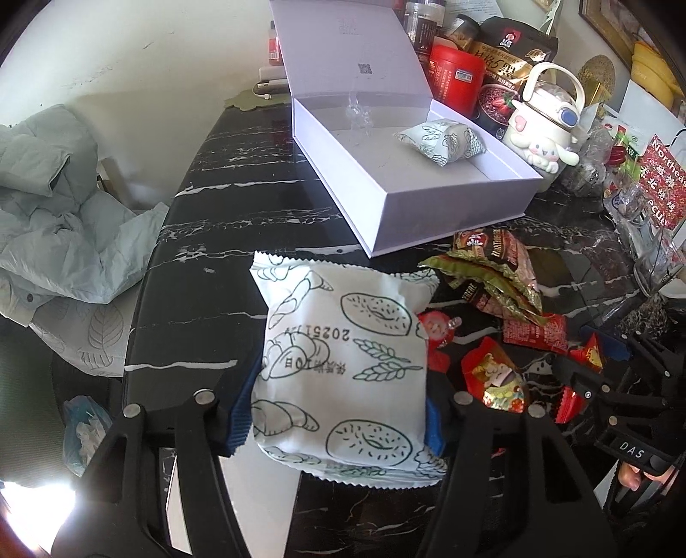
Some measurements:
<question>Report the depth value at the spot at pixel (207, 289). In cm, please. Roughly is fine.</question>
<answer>18 centimetres</answer>
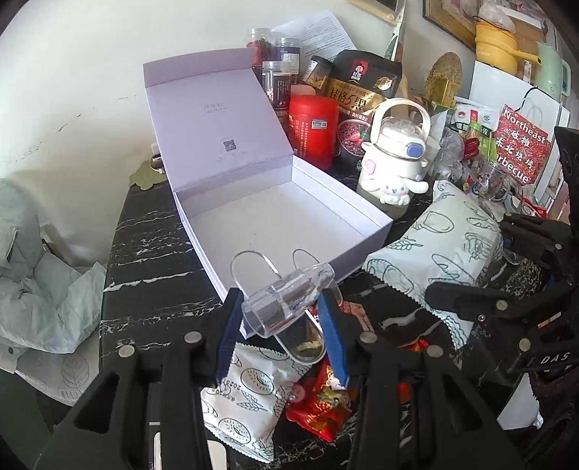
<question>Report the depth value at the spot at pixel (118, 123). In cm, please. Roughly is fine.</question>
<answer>41 centimetres</answer>
